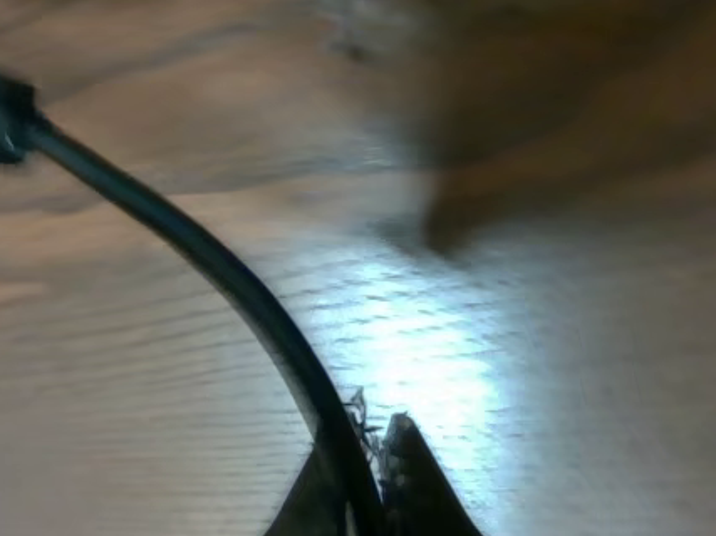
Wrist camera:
How far into the scene is the surface at (56, 173), counting from the camera? Tell me briefly.
Answer:
I'd estimate 5.3 inches.
Using depth, how far is the surface at (592, 307) from the surface at (56, 173)? Tell me briefly.
Answer:
Around 5.2 inches, point to point.
The surface at (502, 32) vs the surface at (37, 298): is the first one nearer the camera?
Answer:
yes
